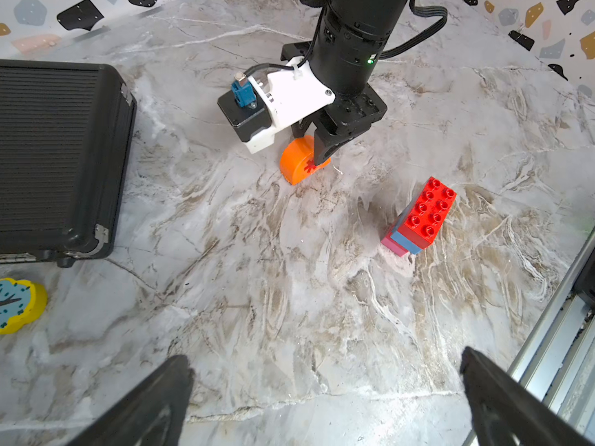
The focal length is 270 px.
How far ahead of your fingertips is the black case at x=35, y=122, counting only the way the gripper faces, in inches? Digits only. 9.0
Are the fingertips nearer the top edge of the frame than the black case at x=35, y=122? no
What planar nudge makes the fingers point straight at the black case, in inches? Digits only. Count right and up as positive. (-11.8, 1.4)
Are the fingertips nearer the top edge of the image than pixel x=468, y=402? yes
